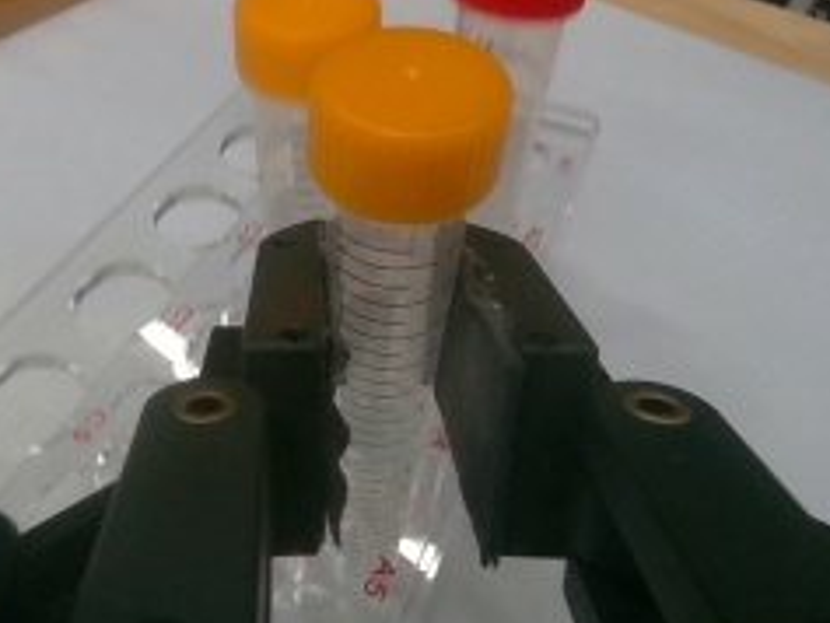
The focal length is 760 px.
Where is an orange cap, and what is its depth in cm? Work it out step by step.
Location: (411, 89)
Endpoints: (309, 126), (506, 126)
Span in pixels = 506 - 309 = 197 px
Real span ~ 1.6 cm
Distance from the camera = focal length * real span / span in pixels = 760 * 1.6 / 197 = 6.2 cm
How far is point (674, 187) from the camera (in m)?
0.262
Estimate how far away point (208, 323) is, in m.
0.131
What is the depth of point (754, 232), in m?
0.246
